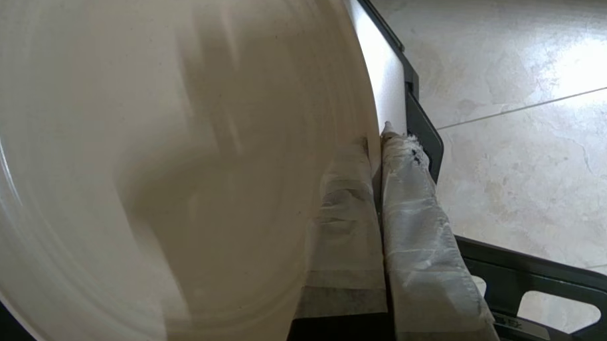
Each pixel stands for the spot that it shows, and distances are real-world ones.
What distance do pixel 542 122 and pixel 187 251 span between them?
74.0 cm

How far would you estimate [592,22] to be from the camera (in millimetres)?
682

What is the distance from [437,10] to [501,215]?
0.409 m

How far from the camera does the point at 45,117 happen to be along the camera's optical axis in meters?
0.204

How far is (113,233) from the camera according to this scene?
0.212 meters

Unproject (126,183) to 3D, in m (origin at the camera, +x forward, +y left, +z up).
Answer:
(0.207, 0.082, -0.006)

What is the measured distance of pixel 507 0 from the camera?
0.719 metres

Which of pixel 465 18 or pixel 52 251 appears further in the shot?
pixel 465 18

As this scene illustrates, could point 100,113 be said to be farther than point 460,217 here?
No

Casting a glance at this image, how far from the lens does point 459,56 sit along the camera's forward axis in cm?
76.7

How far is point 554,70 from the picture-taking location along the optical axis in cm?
71.9

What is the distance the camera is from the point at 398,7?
78.6 centimetres

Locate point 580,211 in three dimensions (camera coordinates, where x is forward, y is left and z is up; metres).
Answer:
(0.754, -0.517, -0.077)

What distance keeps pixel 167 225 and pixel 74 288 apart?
0.052m

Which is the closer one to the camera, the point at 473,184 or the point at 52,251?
the point at 52,251

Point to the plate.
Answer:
[132, 156]

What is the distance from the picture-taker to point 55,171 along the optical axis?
0.210m

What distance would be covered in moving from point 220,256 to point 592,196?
787 millimetres
